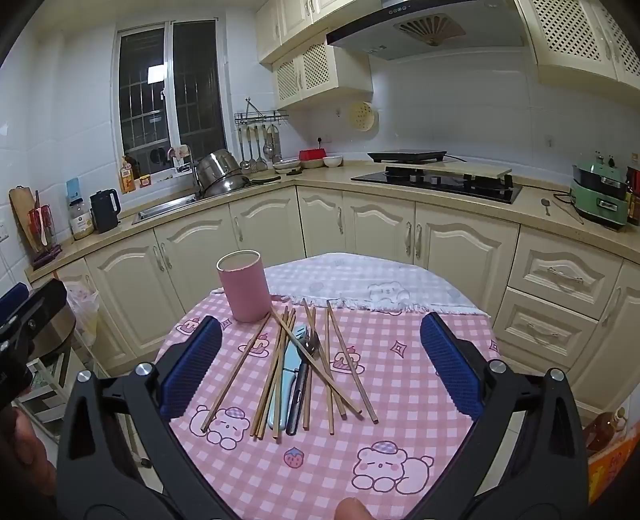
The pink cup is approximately 7.6 centimetres in width.
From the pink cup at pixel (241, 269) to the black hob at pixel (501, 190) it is 97.4 centimetres.
